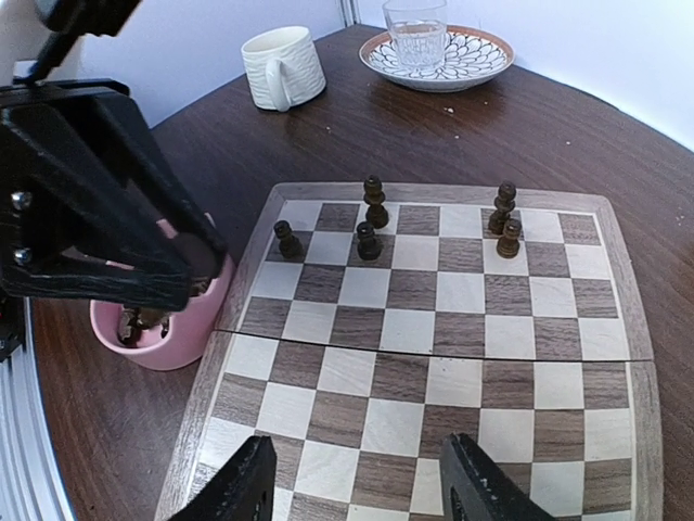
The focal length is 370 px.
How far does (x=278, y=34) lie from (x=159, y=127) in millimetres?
233

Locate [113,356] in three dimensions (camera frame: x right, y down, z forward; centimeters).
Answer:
(-20.3, 8.4, 26.0)

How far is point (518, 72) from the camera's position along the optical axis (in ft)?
1.438

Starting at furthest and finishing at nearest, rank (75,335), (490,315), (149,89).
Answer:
1. (149,89)
2. (75,335)
3. (490,315)

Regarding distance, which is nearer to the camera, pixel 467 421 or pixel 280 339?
pixel 467 421

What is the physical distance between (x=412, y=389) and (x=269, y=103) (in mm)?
389

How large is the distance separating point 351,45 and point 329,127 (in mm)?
278

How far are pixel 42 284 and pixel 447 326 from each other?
0.200 meters

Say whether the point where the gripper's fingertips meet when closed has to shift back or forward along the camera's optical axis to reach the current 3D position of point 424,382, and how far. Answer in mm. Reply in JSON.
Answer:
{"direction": "forward", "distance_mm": 100}

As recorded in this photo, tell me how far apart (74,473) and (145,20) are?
0.602 m

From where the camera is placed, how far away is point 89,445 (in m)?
0.212

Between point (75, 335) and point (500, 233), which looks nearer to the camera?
point (500, 233)

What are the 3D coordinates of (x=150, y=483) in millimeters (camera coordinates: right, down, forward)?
(-138, 155, 194)

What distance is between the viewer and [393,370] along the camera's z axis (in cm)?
19.9

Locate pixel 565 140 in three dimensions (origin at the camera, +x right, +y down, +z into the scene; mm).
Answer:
(228, -125, 335)

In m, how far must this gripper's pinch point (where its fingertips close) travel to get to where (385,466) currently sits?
0.093

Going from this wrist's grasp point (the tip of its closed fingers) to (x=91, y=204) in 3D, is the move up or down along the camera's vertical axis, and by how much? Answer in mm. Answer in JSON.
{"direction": "up", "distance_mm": 69}

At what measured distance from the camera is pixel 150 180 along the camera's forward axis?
10.9 cm

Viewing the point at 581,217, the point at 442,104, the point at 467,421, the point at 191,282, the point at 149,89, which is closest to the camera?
the point at 191,282

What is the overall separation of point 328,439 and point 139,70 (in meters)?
0.596

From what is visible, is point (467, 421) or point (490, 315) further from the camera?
point (490, 315)

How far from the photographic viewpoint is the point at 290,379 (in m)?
0.205

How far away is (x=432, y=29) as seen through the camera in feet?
1.279

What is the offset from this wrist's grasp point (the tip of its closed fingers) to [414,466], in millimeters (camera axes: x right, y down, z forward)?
(30, 51, 74)

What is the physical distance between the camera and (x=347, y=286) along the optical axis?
239mm

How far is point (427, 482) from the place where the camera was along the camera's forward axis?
6.27 inches

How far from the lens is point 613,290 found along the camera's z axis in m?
0.202
